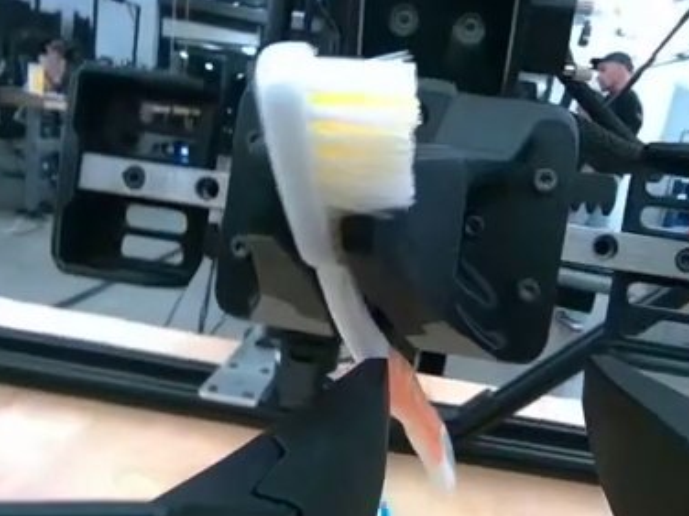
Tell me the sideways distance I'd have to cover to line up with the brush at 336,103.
About 20 millimetres left, I think.

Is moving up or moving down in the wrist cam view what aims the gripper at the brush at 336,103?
Go up.

